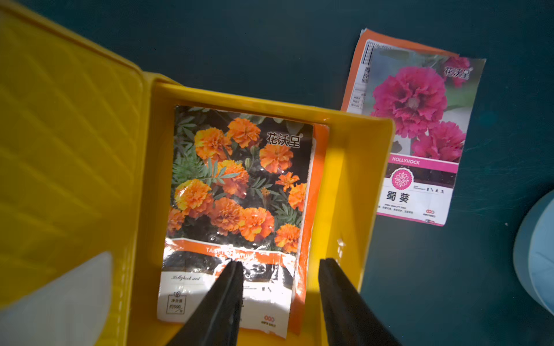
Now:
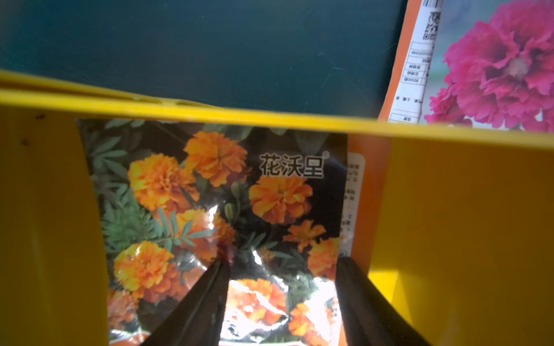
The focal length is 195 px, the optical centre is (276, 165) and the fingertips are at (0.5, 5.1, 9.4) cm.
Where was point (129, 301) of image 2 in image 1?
[179, 216]
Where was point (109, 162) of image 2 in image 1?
[185, 129]
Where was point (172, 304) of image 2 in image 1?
[205, 219]
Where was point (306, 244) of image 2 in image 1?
[288, 186]
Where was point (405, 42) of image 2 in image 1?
[351, 83]
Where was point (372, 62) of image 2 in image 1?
[332, 92]
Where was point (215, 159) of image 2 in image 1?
[243, 132]
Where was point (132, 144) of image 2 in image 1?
[200, 120]
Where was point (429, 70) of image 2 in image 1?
[364, 100]
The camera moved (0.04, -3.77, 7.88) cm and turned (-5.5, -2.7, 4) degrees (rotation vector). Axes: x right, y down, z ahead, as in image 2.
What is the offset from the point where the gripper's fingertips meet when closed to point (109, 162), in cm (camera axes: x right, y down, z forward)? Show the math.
Same point in image 1: (185, 129)
Lens distortion: small
With the camera's turn undone = (185, 129) rotated by (5.5, 2.7, -4) degrees = (191, 116)
Disparity in x = 191 - 109 = 82 px
Pixels from centre = 191 - 276 = -85 px
Depth = (focal length * move right - pixels from centre * move ahead) / disparity = (195 * 0.04 - (-85) * 7.88) / 82 = (7.8 - (-669.8)) / 82 = 677.6 / 82 = 8.3 cm
Right of the camera = (x - centre x) * depth / focal length = (109 - 276) * 8.3 / 195 = -7.1 cm
Down from the camera = (y - centre y) * depth / focal length = (162 - 165) * 8.3 / 195 = -0.1 cm
Offset = (right, down, depth) - fingertips = (-7.1, -0.1, 8.3) - (0.5, 5.1, 9.4) = (-7.6, -5.2, -1.1) cm
If I closed now, would that point be between the fingertips? no
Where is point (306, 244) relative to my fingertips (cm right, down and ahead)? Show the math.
Same point in image 1: (288, 186)
Lens distortion: small
With the camera's turn undone = (288, 186) rotated by (5.5, 2.7, -4) degrees = (298, 166)
Disparity in y = 166 - 244 = -78 px
Pixels from centre = 166 - 165 = 1 px
Depth = (focal length * move down - pixels from centre * move ahead) / disparity = (195 * (-3.77) - 1 * 7.88) / (-78) = (-735.15 - 7.88) / (-78) = -743.03 / (-78) = 9.5 cm
Right of the camera: about 1.5 cm
Down from the camera: about 3.6 cm
Offset = (right, down, depth) - fingertips = (1.5, 3.6, 9.5) - (0.5, 5.1, 9.4) = (1.0, -1.5, 0.1) cm
If I closed now, would that point be between the fingertips? maybe
